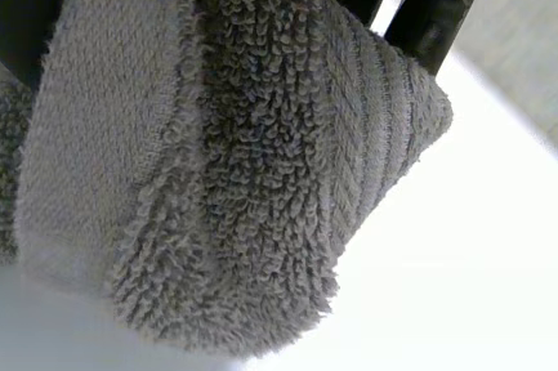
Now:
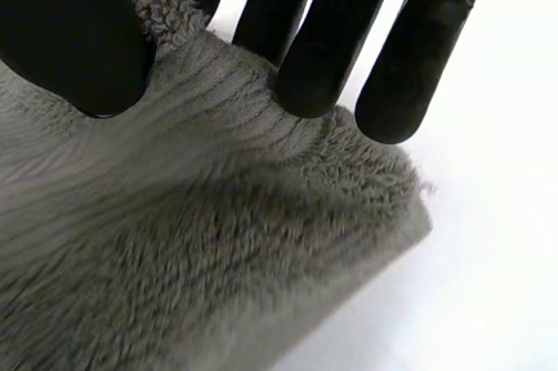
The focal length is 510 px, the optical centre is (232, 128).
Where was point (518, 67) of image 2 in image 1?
[450, 234]
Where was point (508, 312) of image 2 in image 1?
out of view
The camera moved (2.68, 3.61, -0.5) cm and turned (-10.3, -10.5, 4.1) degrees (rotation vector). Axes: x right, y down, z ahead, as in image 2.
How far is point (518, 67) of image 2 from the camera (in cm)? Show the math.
Match in image 1: (450, 234)
Lens distortion: small
With the camera's turn undone = (450, 234) rotated by (10.3, 10.5, -4.1) degrees = (570, 126)
Disparity in y = 126 - 67 = 59 px
Pixels from centre = 126 - 128 = -2 px
Depth = (focal length * move down - pixels from centre * move ahead) / disparity = (510 * 3.61 - (-2) * (-0.5)) / 59 = (1841.1 - 1) / 59 = 1840.1 / 59 = 31.2 cm
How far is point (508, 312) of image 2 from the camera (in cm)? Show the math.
Match in image 1: out of view, so can't triangulate
Estimated depth ~ 19.8 cm
